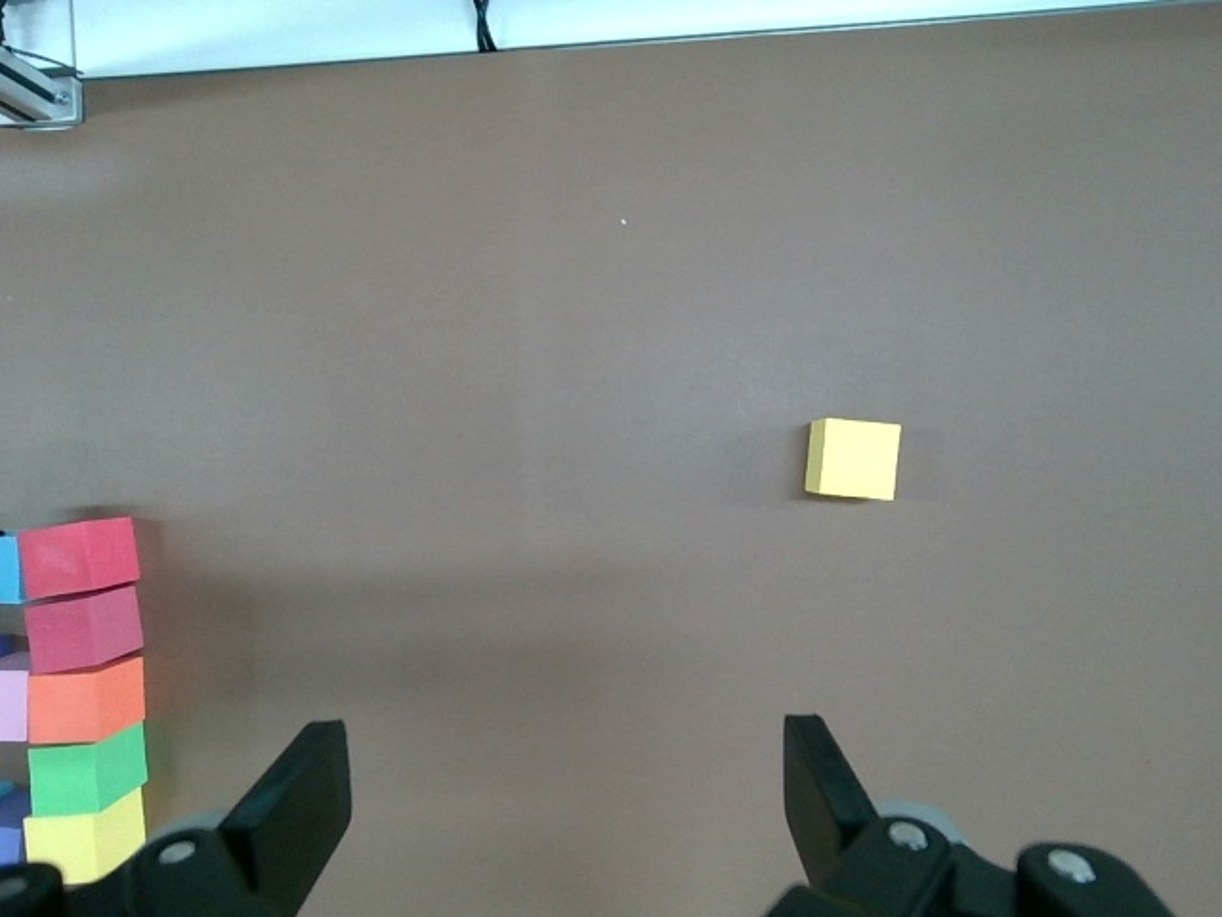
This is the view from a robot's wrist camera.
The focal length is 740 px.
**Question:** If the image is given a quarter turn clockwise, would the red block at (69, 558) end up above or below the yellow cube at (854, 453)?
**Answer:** above

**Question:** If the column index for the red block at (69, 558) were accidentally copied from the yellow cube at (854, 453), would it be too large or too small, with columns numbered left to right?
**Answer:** too large

